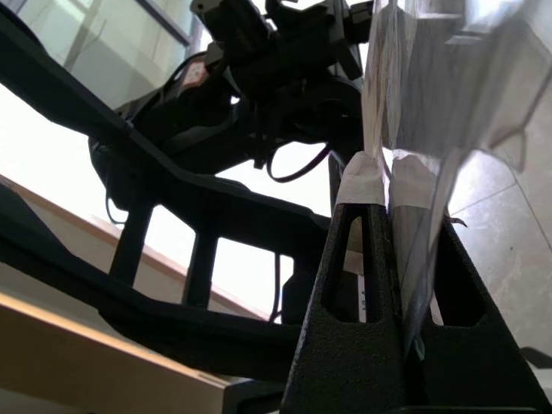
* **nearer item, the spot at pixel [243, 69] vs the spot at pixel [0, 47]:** The spot at pixel [0, 47].
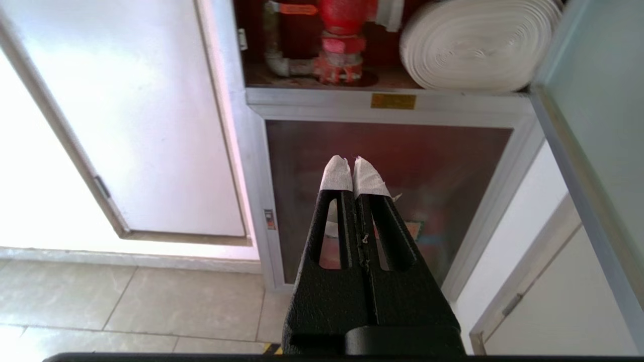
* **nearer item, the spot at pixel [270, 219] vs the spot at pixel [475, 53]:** The spot at pixel [475, 53].
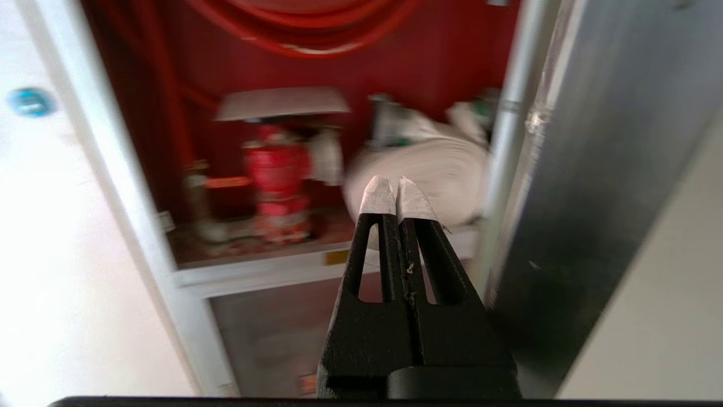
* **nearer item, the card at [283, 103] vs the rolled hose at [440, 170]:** The card.
